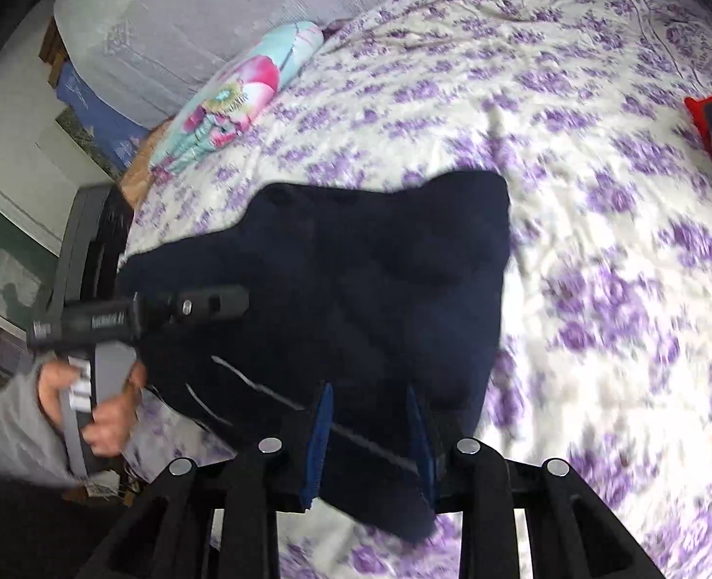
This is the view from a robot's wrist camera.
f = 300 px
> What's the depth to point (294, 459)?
Roughly 7.2 cm from the viewpoint.
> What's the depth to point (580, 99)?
Roughly 20.4 cm from the viewpoint.
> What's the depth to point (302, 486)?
Roughly 6.2 cm from the viewpoint.
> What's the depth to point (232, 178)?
Roughly 42.8 cm from the viewpoint.
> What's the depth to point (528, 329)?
Roughly 14.6 cm from the viewpoint.
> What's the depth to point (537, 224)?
Roughly 17.4 cm from the viewpoint.
